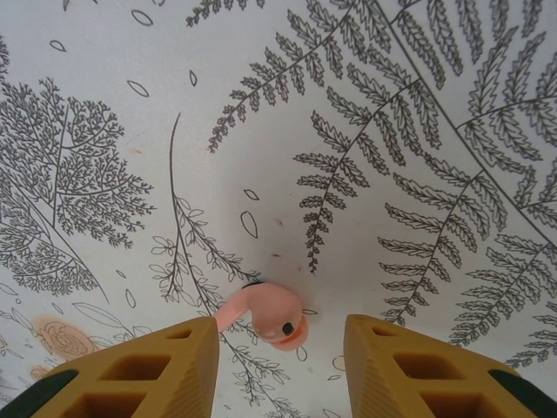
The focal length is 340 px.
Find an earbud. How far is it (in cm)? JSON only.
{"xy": [279, 322], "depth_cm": 9.4}
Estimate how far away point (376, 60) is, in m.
0.07
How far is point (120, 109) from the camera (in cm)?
8.6
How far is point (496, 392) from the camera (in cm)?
5.7
